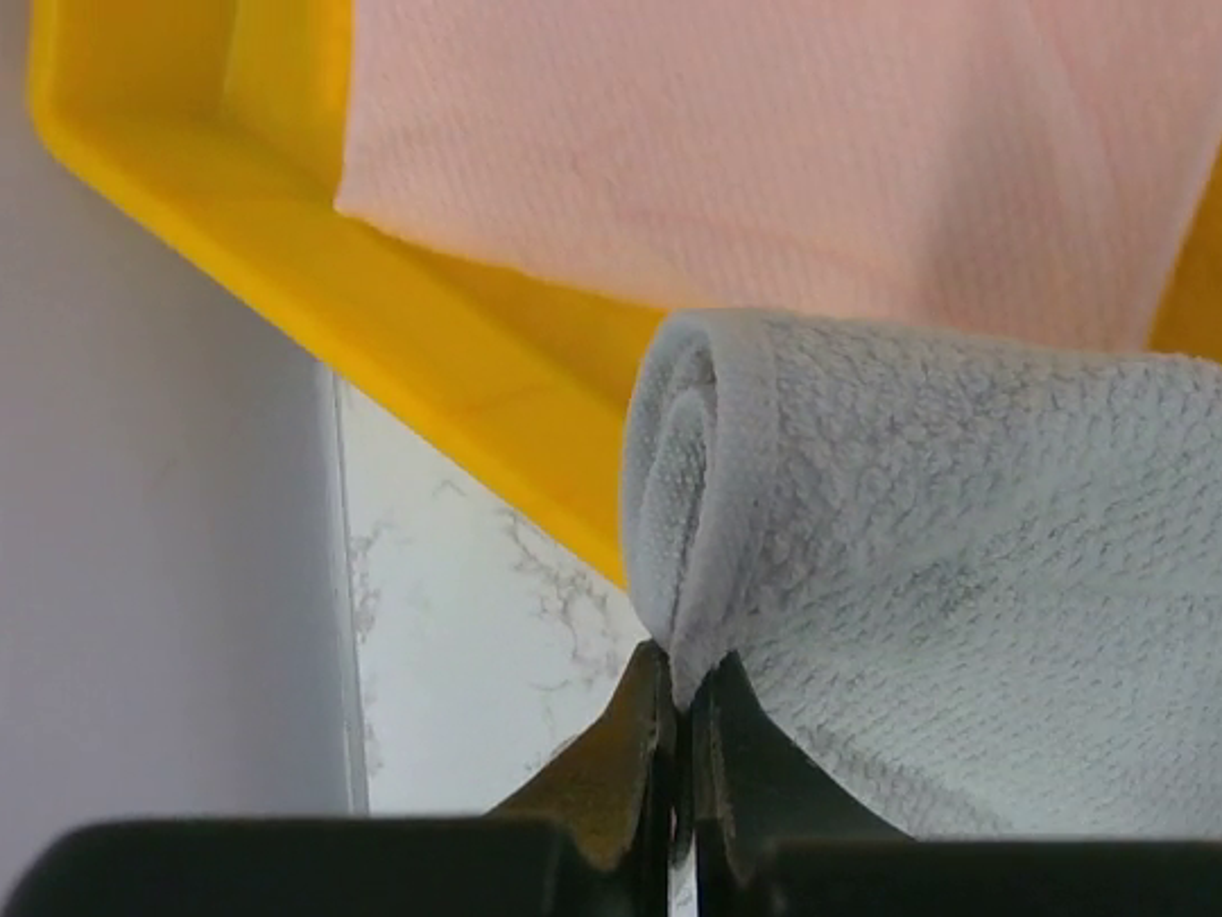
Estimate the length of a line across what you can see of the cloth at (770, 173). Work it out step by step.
Actual size ≈ 24.7 cm
Edges: (342, 173), (1207, 173)
Size in pixels = 1207 - 342 = 865 px
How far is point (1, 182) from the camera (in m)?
0.283
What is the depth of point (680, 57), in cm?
24.1
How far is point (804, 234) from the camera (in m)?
0.243
